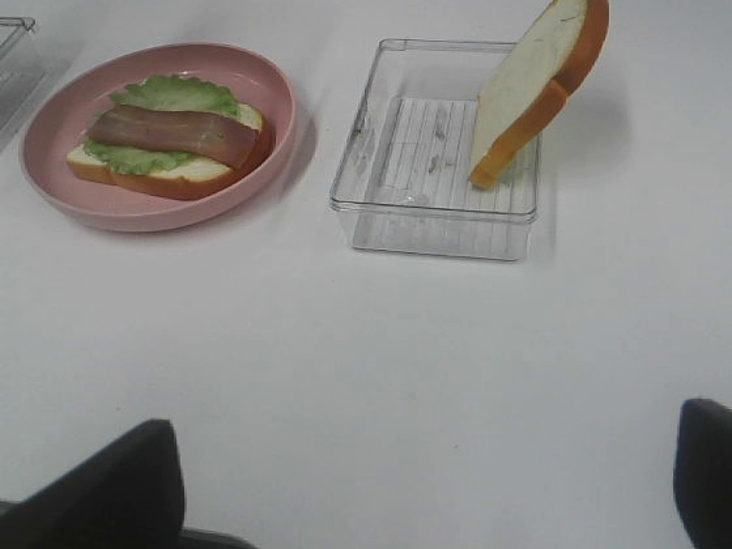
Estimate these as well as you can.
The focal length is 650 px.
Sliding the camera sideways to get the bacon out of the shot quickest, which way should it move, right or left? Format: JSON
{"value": "right"}

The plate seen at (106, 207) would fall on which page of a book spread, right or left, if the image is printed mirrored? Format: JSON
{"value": "right"}

